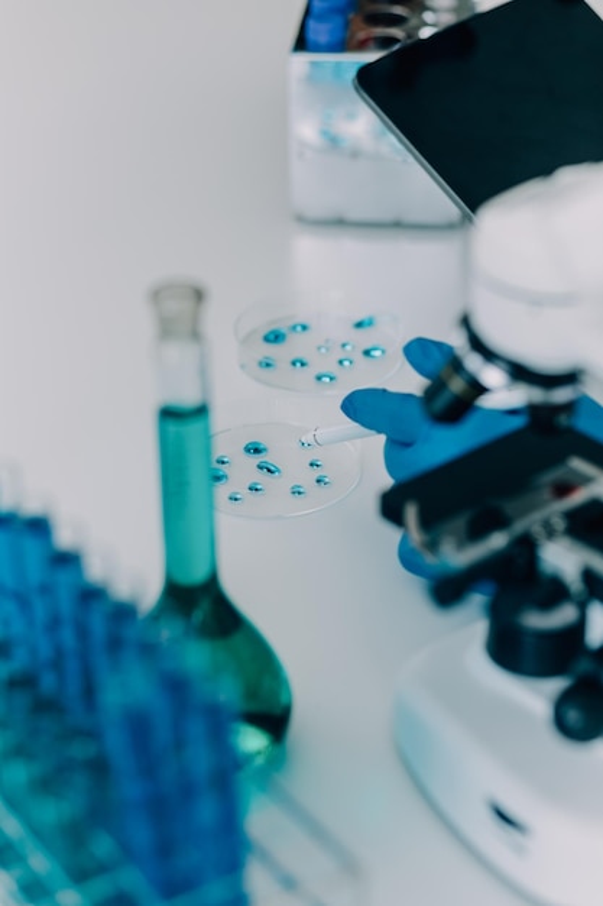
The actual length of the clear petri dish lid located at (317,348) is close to 9 cm.
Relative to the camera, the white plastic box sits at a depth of 134 cm.
